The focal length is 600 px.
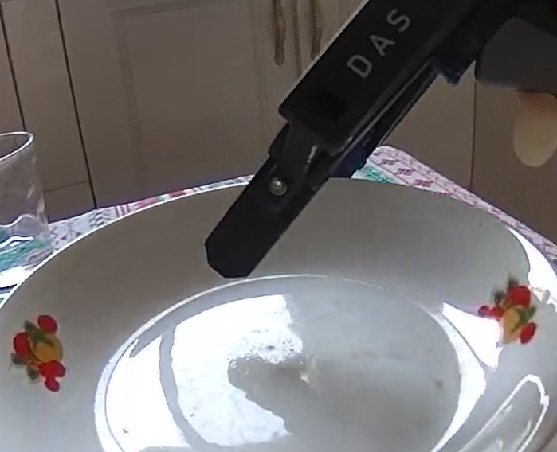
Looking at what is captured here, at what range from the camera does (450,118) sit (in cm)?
115.0

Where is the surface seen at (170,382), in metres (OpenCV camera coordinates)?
(-0.035, 0.050, 0.186)

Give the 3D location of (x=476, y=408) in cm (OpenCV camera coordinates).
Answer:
(5.9, 5.2, 16.1)

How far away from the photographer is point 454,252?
0.21m

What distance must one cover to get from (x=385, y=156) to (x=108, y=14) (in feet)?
1.81

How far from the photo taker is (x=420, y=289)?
0.698 ft

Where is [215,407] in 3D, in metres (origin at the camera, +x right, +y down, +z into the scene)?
(-0.019, 0.055, 0.175)

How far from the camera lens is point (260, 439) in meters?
0.16

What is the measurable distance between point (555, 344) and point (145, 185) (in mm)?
911

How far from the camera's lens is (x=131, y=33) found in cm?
89.4

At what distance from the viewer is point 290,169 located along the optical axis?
0.538 feet

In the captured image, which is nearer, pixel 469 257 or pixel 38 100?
pixel 469 257

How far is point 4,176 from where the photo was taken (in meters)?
0.35

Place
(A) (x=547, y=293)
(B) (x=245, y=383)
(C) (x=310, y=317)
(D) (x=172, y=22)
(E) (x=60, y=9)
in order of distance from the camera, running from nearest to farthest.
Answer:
(A) (x=547, y=293), (B) (x=245, y=383), (C) (x=310, y=317), (E) (x=60, y=9), (D) (x=172, y=22)

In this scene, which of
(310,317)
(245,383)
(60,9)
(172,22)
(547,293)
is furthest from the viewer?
(172,22)

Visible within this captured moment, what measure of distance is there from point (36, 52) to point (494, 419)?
887 mm

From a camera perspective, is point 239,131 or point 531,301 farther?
point 239,131

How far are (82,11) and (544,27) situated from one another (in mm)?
830

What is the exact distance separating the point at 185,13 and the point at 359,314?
2.680 ft

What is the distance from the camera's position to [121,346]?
0.655 ft

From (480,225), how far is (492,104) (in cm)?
100.8

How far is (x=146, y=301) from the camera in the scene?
0.22m

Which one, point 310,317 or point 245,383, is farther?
point 310,317
